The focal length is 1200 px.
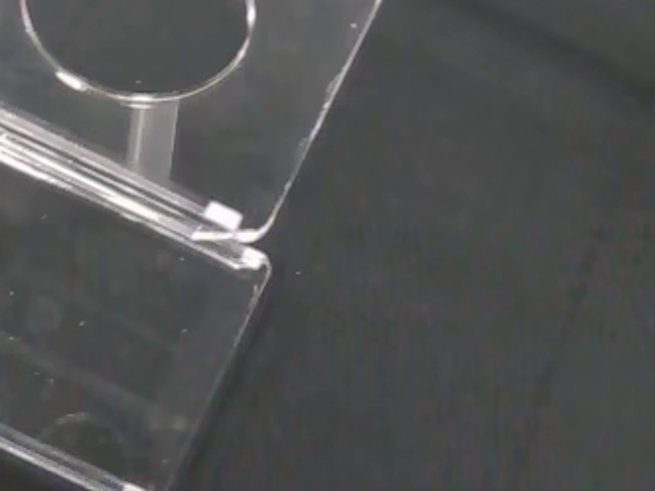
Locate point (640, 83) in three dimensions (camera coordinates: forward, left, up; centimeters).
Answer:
(50.0, -12.9, 6.7)

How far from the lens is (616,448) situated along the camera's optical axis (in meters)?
0.43

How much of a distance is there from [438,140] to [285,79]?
0.763 feet

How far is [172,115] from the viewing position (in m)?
0.23

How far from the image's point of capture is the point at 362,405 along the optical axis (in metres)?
0.41

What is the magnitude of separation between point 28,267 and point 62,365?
0.04 m

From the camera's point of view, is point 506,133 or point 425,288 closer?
point 425,288

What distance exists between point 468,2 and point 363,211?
112 millimetres

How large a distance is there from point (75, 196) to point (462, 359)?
14.8 centimetres

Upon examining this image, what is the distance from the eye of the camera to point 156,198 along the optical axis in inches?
8.90

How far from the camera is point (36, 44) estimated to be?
0.23 metres

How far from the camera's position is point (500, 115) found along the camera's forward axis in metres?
0.48

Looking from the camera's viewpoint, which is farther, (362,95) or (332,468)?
(362,95)

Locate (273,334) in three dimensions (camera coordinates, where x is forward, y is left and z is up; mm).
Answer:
(418, 19, -31)

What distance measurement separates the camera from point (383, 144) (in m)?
0.46

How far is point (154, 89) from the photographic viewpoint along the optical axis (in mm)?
233

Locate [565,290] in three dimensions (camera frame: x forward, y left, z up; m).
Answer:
(0.451, -0.088, -0.017)

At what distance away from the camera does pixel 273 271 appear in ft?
1.40

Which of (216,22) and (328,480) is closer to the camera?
(216,22)

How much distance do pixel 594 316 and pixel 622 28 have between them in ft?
0.44

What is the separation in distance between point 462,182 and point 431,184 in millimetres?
13

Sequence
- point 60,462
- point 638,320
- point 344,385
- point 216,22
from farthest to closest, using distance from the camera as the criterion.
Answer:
point 638,320 > point 344,385 > point 60,462 > point 216,22

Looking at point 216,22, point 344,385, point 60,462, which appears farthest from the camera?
point 344,385
